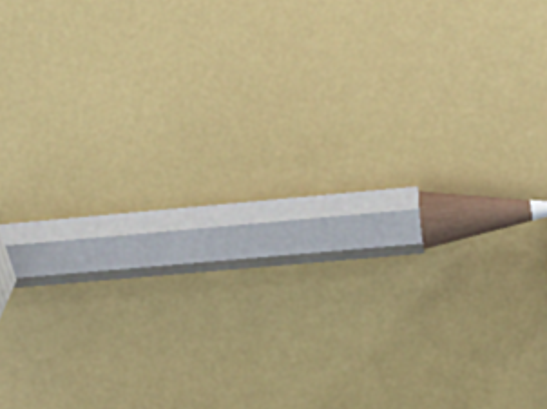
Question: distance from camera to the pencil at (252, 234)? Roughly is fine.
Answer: 0.12 metres.

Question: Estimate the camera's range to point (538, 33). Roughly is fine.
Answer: 0.11 metres.

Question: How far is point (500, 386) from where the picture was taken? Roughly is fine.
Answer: 0.12 metres.

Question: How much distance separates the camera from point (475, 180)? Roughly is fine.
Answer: 0.12 metres.

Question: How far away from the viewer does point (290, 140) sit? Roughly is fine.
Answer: 0.12 metres.

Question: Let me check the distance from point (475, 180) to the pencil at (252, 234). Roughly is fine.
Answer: 0.03 metres.

